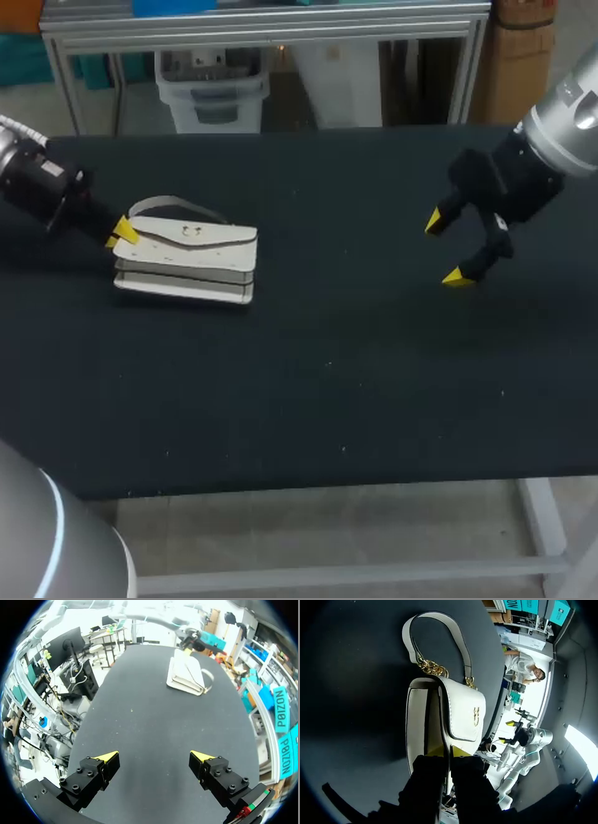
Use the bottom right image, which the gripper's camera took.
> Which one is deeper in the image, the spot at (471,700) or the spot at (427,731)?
The spot at (471,700).
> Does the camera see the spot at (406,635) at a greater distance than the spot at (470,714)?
No.
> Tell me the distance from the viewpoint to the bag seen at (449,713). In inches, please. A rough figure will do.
4 inches.
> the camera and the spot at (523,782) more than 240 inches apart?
No.
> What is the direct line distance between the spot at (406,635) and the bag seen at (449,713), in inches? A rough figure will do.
4 inches.
